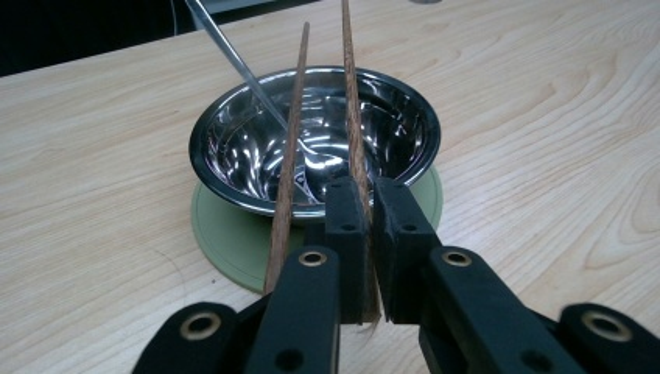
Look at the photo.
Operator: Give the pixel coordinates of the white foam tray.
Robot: I don't see the white foam tray anywhere in the frame.
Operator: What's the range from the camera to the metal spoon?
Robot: Its depth is about 22.1 cm.
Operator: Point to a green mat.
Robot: x=226, y=240
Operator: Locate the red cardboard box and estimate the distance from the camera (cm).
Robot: I don't see any red cardboard box in this image.
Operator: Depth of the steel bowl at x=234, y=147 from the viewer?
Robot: The steel bowl at x=234, y=147 sits about 20.5 cm away.
